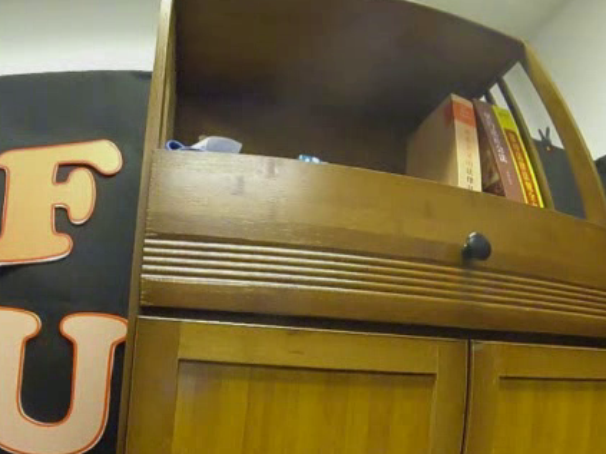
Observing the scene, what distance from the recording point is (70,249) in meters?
0.77

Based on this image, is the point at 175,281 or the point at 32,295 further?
the point at 32,295

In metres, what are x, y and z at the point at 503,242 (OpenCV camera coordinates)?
(0.192, 0.005, 0.407)

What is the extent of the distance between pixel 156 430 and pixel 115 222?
2.089 feet

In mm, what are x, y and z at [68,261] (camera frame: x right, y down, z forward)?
(-425, 61, 755)

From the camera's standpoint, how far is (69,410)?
0.65 meters

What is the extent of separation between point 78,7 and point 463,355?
1545mm

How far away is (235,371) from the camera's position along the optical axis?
0.937 feet

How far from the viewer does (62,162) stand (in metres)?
0.85

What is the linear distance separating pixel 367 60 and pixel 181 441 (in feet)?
2.50

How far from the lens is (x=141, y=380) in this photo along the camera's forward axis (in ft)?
0.87

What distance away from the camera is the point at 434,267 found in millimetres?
369

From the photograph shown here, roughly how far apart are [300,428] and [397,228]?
19.3 centimetres

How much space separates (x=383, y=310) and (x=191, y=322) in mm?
143

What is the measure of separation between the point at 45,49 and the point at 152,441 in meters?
1.31

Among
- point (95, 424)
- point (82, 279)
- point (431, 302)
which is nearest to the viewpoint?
point (431, 302)

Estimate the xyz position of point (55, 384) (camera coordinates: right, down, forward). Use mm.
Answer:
(-423, 306, 662)

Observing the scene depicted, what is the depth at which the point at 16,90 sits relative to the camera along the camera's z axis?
947 mm

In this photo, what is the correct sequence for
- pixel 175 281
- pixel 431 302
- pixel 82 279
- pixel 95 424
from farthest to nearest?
1. pixel 82 279
2. pixel 95 424
3. pixel 431 302
4. pixel 175 281

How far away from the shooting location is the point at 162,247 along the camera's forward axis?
0.31 m

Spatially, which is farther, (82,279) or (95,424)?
(82,279)

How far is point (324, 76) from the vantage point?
32.64 inches

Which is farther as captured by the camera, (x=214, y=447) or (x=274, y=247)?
(x=274, y=247)
